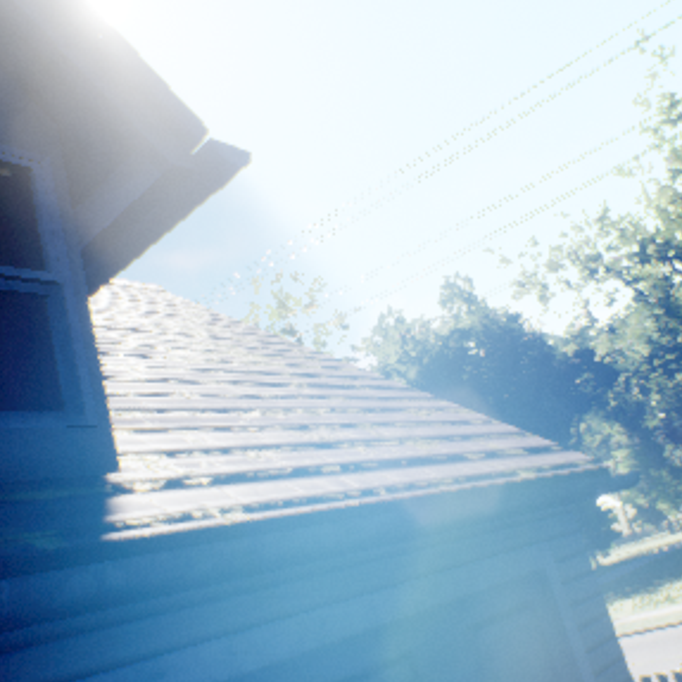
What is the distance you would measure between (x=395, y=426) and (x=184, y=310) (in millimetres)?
4429

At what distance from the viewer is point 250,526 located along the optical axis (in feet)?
11.2

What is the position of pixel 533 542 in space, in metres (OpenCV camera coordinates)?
(1.44, 1.51, 5.57)

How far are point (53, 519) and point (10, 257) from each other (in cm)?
158

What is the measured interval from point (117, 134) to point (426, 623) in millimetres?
3263

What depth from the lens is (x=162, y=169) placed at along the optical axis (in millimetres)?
3988

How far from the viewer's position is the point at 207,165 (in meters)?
4.09

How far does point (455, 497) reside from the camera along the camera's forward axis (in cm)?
470

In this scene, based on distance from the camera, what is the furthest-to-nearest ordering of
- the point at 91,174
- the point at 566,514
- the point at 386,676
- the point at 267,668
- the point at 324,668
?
the point at 566,514, the point at 91,174, the point at 386,676, the point at 324,668, the point at 267,668

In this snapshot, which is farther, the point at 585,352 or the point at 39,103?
the point at 585,352

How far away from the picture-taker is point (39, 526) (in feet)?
9.38

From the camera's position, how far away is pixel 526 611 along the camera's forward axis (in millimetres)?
5216

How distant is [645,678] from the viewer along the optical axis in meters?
8.52

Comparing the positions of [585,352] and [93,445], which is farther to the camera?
[585,352]

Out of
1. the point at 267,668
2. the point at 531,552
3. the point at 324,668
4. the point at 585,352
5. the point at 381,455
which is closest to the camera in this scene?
the point at 267,668

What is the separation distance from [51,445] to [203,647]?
110 centimetres

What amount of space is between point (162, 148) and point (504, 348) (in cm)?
5871

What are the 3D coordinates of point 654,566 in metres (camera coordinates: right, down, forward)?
(18.10, 13.03, 42.74)

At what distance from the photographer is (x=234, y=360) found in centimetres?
708

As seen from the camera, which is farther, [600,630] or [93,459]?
[600,630]

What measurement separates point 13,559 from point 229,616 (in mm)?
1132

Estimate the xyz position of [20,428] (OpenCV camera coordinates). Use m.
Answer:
(-1.37, 0.38, 3.33)

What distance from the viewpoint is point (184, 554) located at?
2.87 metres
